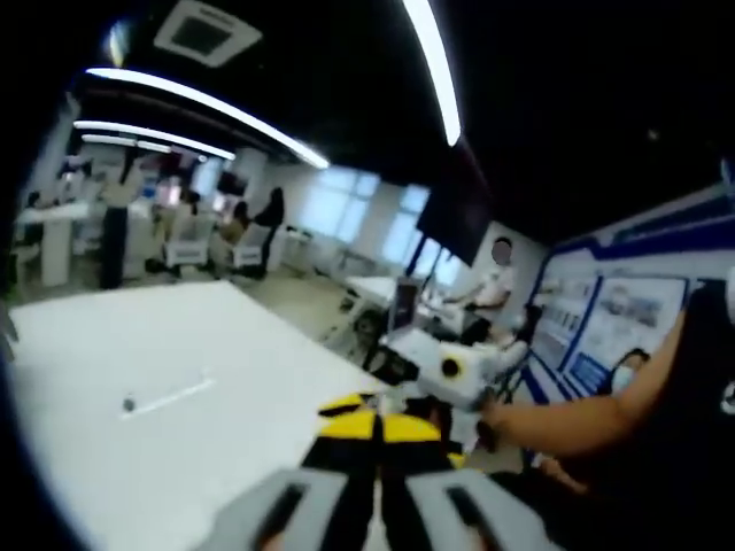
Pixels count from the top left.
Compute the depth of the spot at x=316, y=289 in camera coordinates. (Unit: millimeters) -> 3910 mm from the camera.
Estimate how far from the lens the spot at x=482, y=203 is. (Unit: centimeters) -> It's about 91.7 cm away.
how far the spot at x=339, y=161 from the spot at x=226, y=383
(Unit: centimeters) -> I get 513.4 cm.
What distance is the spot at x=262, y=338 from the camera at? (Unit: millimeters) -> That's 755 mm.
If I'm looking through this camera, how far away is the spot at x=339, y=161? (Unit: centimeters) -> It's 450.8 cm away.
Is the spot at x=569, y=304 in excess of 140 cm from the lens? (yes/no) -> yes
